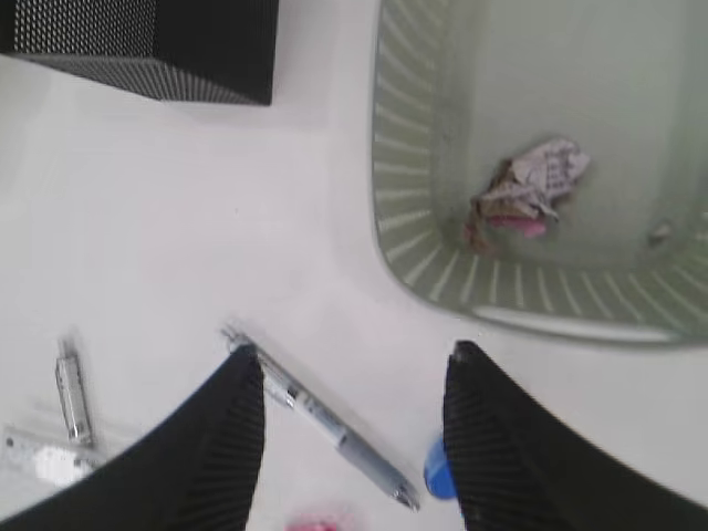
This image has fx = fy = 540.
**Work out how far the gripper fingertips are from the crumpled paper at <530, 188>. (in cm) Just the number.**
16.6

